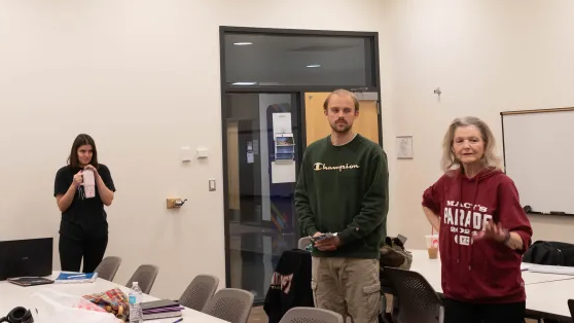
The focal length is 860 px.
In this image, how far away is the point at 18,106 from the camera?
24.4ft

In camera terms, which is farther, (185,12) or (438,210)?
(185,12)

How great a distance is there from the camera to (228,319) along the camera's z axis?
14.2ft

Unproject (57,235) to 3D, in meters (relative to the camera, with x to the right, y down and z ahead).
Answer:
(-2.01, 0.64, 7.56)

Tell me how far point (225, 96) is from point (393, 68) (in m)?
1.91

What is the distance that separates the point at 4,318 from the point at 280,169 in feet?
16.2

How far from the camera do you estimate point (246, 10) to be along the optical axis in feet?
27.8

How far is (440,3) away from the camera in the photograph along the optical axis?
846cm

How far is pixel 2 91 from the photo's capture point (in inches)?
290

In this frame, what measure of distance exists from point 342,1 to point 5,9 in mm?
3403

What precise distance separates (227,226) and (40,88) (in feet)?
7.20

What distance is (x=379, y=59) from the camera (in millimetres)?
9166

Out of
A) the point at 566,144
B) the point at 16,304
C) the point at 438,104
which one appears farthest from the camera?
the point at 438,104

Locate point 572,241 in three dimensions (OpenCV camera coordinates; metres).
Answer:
(2.36, 0.66, 7.19)

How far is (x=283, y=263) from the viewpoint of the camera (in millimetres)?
5074

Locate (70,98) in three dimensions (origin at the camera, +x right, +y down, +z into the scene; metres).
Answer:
(-1.92, -0.56, 7.65)

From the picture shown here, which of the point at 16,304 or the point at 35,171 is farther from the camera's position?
the point at 35,171

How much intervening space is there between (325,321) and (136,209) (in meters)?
4.52

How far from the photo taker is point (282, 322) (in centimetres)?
389

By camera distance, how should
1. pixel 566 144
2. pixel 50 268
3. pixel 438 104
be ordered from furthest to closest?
pixel 438 104 → pixel 566 144 → pixel 50 268

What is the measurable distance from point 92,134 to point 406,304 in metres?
3.74

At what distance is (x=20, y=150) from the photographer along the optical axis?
24.3 ft

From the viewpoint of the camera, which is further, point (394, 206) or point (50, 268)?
point (394, 206)
